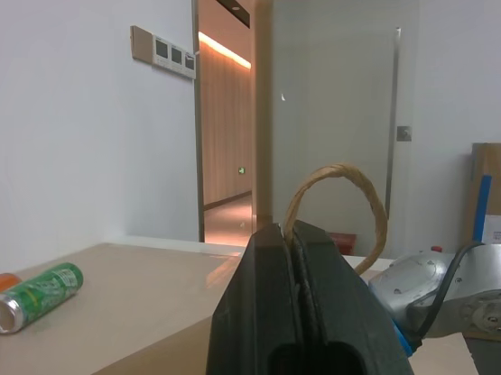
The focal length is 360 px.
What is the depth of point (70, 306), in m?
0.55
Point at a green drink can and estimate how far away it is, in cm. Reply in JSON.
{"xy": [13, 308], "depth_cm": 45.7}
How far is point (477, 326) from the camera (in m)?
0.26
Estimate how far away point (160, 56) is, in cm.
108.2
